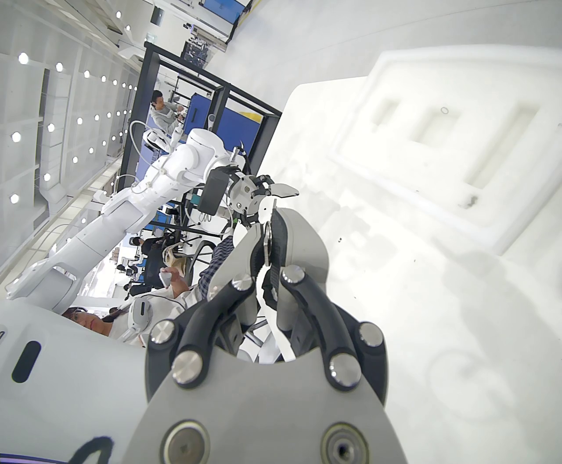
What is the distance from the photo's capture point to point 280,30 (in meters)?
2.603

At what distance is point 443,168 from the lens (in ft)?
0.819

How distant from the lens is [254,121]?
234.9 centimetres

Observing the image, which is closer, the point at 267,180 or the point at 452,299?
the point at 452,299

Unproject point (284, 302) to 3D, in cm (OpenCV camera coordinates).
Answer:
(0.4, 3.3, 8.7)

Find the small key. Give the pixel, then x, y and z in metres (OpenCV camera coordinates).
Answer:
(268,234), at (-0.003, 0.006, 0.119)

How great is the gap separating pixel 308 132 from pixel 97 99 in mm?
6744

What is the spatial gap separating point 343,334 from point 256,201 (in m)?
0.351

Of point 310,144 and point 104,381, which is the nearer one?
point 104,381

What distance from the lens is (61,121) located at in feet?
13.369

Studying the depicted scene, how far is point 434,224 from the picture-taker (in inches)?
10.70

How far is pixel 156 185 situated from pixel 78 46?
19.200 ft

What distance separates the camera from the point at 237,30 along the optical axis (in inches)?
176.92

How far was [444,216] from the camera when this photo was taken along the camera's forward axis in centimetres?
23.6

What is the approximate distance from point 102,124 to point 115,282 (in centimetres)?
415.4

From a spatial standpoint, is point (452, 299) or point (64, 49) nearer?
point (452, 299)

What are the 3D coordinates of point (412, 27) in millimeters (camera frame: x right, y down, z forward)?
(744, -1049, 1005)

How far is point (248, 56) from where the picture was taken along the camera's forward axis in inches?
138.50
